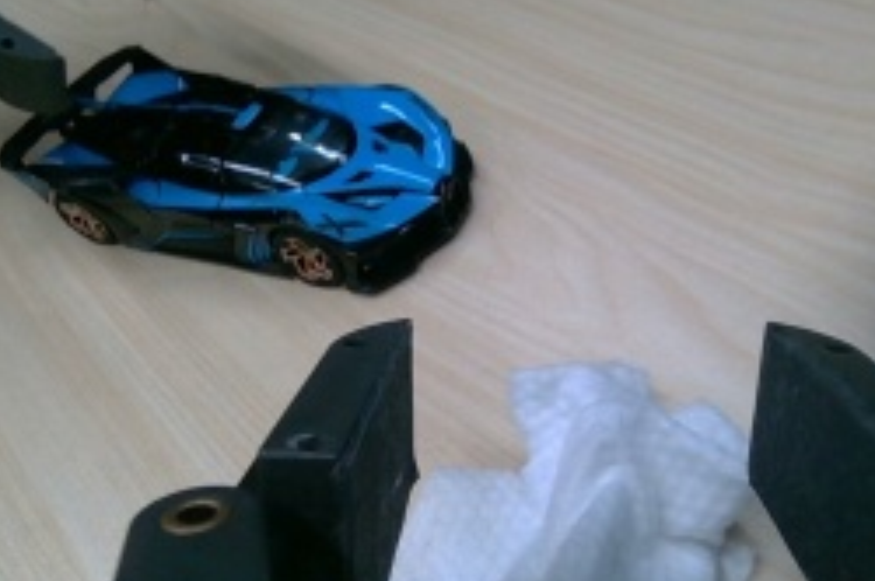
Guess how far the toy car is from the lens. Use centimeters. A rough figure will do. The distance from the camera to the toy car comes out to 22 cm.
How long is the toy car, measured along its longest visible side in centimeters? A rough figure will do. The estimate for the length of the toy car is 15 cm.
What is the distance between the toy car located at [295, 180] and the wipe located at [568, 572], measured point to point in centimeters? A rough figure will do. The distance of the toy car located at [295, 180] from the wipe located at [568, 572] is about 15 cm.
